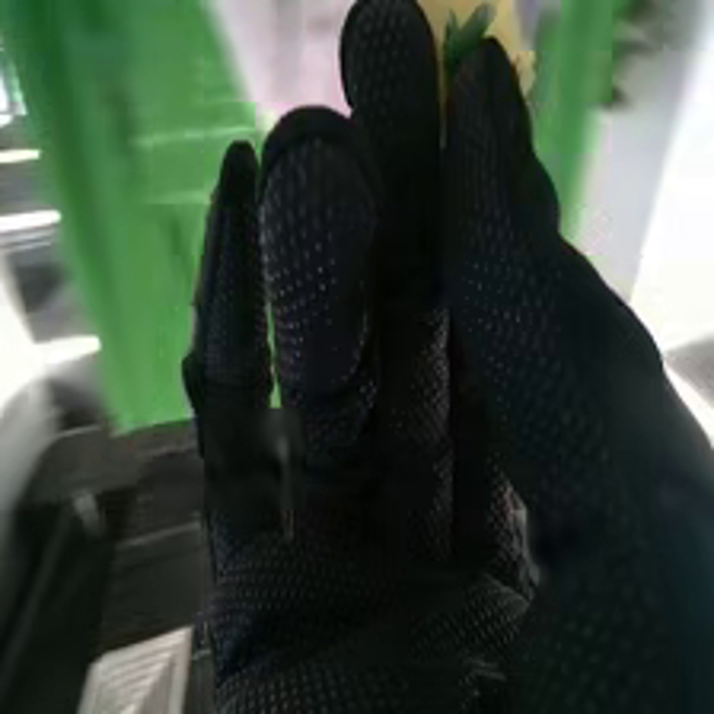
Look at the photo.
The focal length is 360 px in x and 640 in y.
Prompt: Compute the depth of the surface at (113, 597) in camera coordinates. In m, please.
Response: 1.844 metres

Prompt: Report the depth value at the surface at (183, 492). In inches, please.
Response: 82.8 inches

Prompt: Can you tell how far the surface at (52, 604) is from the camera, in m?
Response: 2.099 metres

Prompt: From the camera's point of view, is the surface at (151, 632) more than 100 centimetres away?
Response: Yes

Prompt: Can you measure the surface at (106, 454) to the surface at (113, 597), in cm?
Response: 101.5 centimetres

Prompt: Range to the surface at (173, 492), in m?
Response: 2.106 metres

